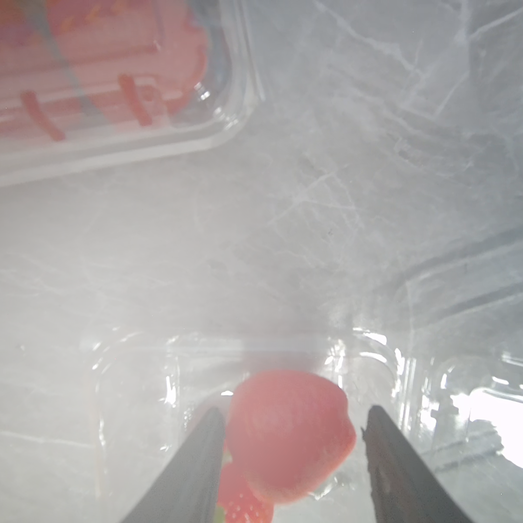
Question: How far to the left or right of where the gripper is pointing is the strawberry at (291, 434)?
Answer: Left: 2 mm

